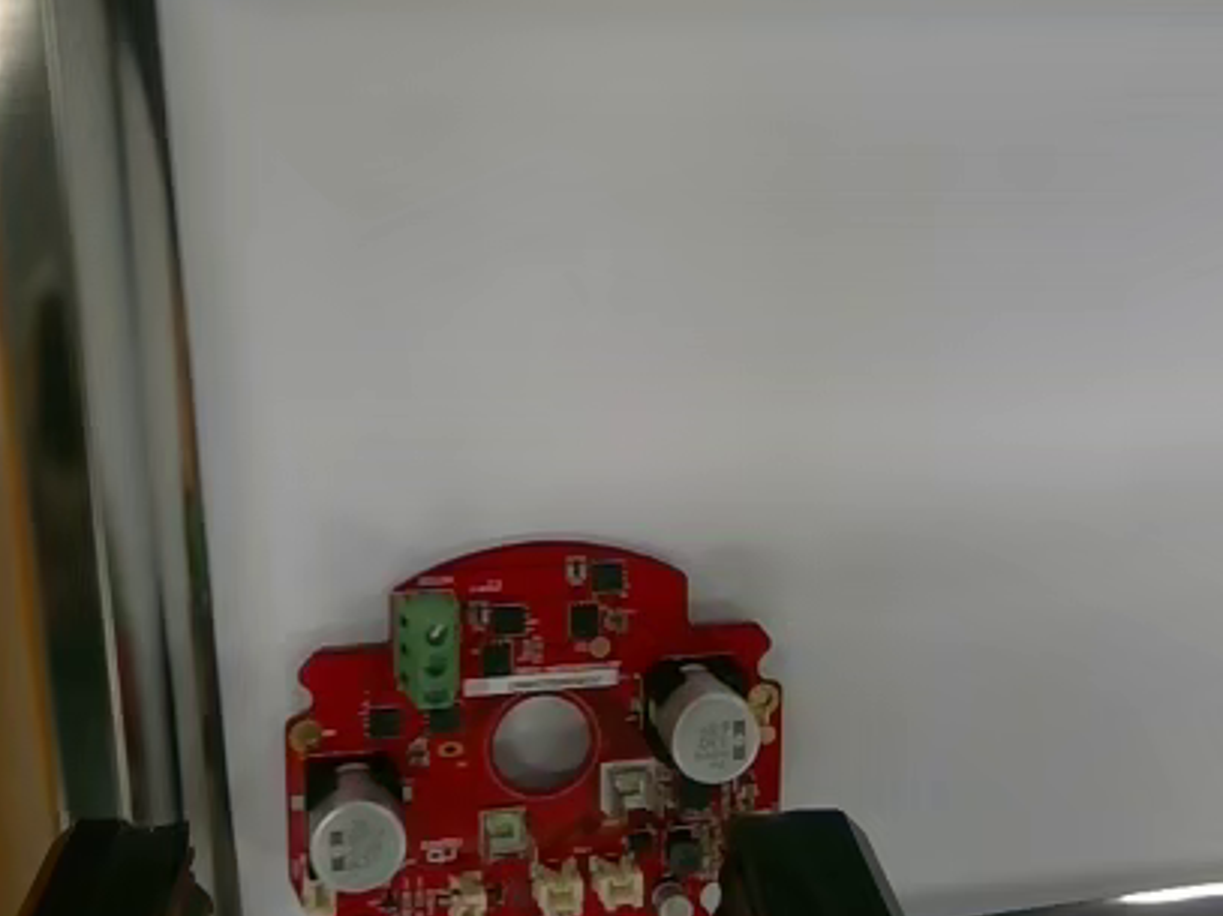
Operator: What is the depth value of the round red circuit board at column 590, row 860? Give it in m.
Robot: Estimated at 0.215 m.
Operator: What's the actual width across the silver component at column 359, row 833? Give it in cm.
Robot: 1.5 cm wide.
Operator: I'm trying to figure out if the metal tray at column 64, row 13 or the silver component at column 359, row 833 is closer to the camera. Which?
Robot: Pretty sure it's the metal tray.
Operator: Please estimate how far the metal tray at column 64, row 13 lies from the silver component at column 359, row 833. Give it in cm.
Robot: Roughly 13.5 cm.
